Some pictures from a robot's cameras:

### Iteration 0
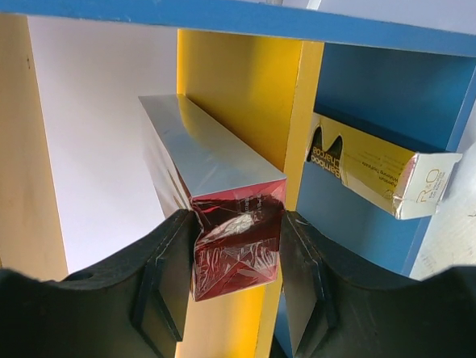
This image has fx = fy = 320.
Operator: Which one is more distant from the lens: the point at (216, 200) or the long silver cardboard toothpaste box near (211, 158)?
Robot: long silver cardboard toothpaste box near (211, 158)

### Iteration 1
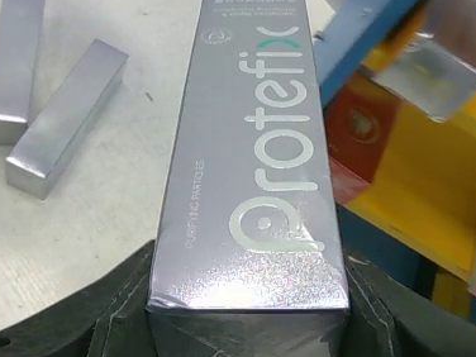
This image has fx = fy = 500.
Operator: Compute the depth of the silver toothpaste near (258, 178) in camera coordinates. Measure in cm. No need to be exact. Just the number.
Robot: 13
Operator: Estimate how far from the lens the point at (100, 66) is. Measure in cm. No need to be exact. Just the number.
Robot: 50
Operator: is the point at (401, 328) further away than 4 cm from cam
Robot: yes
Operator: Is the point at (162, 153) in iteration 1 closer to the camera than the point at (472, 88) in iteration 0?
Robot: no
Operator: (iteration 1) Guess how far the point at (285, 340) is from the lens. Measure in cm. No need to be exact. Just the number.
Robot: 11
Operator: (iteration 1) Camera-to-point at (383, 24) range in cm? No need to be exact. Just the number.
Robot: 28
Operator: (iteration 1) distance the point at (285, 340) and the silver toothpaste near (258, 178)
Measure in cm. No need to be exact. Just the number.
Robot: 4
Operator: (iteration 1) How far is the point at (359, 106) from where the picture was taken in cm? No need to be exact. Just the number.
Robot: 40
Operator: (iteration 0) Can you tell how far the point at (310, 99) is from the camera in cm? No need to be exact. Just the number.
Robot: 15
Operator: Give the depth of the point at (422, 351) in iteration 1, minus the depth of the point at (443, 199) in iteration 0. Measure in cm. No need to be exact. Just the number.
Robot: -16
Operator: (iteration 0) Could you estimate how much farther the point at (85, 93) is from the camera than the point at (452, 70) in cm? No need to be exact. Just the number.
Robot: 18
